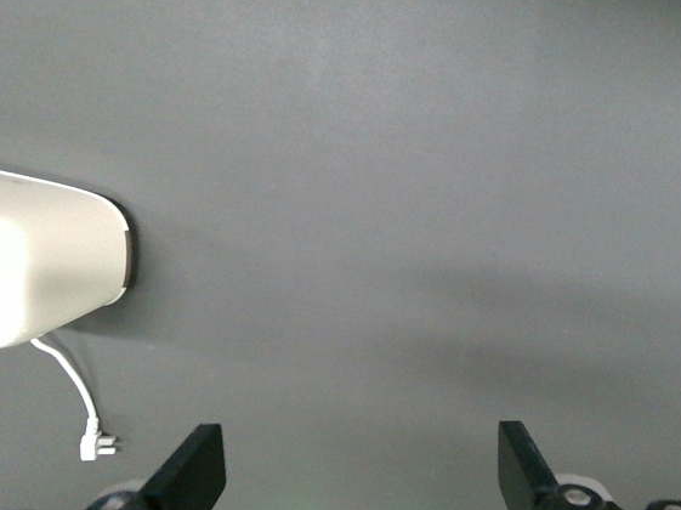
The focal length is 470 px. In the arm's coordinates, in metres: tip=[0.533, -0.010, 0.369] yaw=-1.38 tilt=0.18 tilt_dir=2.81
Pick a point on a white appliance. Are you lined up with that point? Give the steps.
White appliance: pixel (61, 264)
Going straight down, the gripper lands at: (412, 250)
Gap right in the image ≈ -0.325 m
Gap up in the image ≈ 0.011 m, ignoring height (the point only appears below the landing spot because of the viewpoint)
Image right, in the arm's axes = (cos(yaw), sin(yaw)) = (cos(-1.38), sin(-1.38)) = (0.190, -0.982)
Image up, in the arm's axes = (-sin(yaw), cos(yaw)) = (0.982, 0.190)
Move = gap right · image right + gap up · image up = -0.325 · (0.190, -0.982) + 0.011 · (0.982, 0.190) = (-0.051, 0.321) m
Target = tip + move = (0.533, -0.010) + (-0.051, 0.321) = (0.482, 0.311) m
Length of the move = √((-0.051)² + 0.321²) = 0.325 m
Lined up (within 0.02 m)? 0.325 ≥ 0.02, so no
